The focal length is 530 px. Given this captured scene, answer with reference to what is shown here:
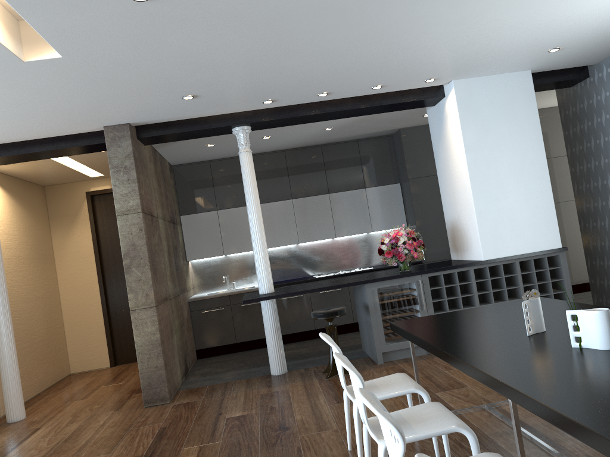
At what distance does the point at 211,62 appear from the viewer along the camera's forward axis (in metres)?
4.29

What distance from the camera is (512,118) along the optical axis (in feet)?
19.7

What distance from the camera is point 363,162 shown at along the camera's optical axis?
8.56m

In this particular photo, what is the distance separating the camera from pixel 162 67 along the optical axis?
4236mm

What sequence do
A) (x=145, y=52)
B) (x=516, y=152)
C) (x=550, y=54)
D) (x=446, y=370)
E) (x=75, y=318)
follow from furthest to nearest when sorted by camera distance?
1. (x=75, y=318)
2. (x=516, y=152)
3. (x=550, y=54)
4. (x=446, y=370)
5. (x=145, y=52)

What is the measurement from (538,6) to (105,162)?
569 cm

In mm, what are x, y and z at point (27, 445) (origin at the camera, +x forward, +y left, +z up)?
(4827, 2534, -1984)

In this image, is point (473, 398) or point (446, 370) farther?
point (446, 370)

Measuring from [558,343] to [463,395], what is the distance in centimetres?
189

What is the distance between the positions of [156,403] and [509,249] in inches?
164

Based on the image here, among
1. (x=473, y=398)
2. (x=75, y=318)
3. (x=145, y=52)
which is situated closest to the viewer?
(x=145, y=52)

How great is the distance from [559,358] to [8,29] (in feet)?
12.6

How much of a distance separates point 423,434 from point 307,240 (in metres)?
6.03

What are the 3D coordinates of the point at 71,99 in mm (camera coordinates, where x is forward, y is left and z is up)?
(4645, 2051, 1134)

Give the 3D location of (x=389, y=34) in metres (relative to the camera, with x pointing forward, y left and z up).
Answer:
(4.30, -0.69, 1.58)

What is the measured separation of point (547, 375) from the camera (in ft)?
6.96

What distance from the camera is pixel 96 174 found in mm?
8274

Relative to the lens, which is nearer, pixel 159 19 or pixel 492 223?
pixel 159 19

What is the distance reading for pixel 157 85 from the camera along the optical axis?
464cm

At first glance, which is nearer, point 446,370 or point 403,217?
point 446,370

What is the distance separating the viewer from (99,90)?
14.8 ft

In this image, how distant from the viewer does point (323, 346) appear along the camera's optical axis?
7.30 meters

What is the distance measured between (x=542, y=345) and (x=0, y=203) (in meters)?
6.71
